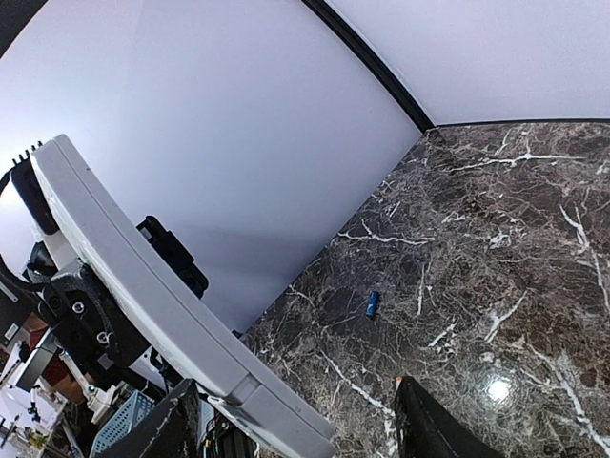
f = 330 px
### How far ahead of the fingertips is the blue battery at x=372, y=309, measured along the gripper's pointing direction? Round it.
31 cm.

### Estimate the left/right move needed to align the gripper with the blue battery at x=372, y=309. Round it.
Right: 11 cm.

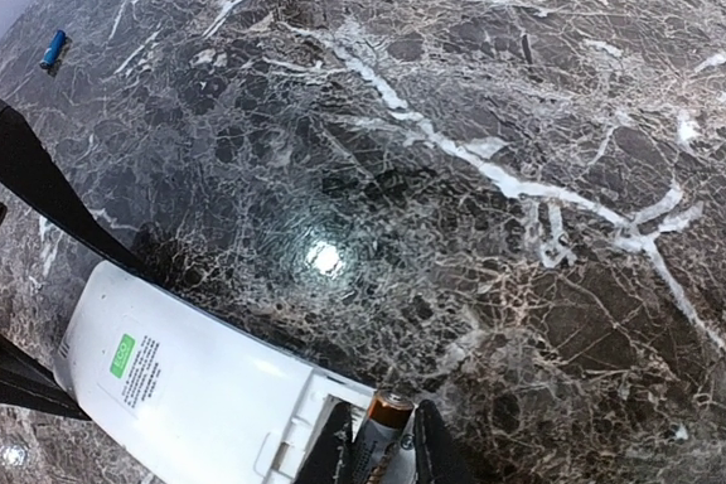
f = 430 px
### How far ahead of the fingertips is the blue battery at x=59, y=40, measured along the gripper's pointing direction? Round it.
25 cm.

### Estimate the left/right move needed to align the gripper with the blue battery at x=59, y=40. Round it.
Left: 28 cm.

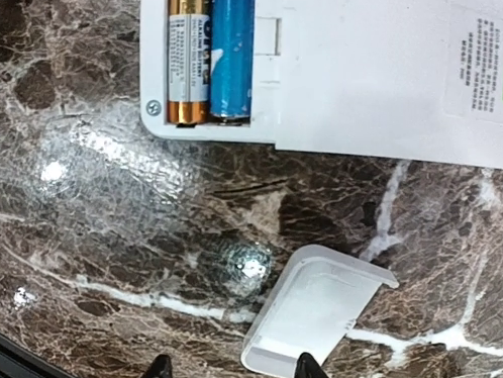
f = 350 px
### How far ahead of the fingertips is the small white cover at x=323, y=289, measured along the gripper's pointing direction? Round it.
2 cm.

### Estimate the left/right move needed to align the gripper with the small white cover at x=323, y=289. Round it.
Right: 3 cm.

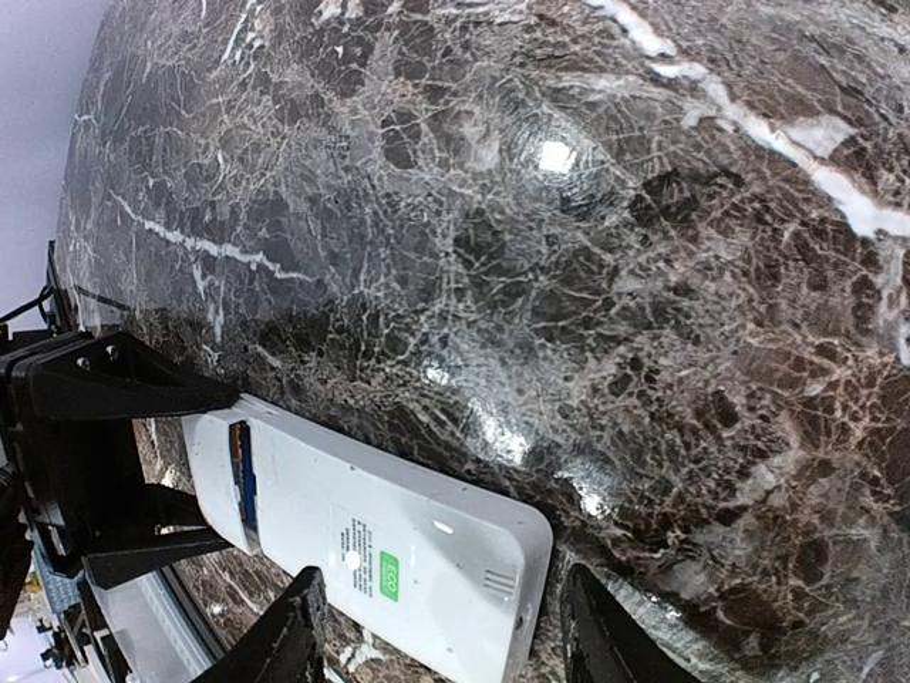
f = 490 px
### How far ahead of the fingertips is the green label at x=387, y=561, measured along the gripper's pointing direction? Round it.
2 cm.

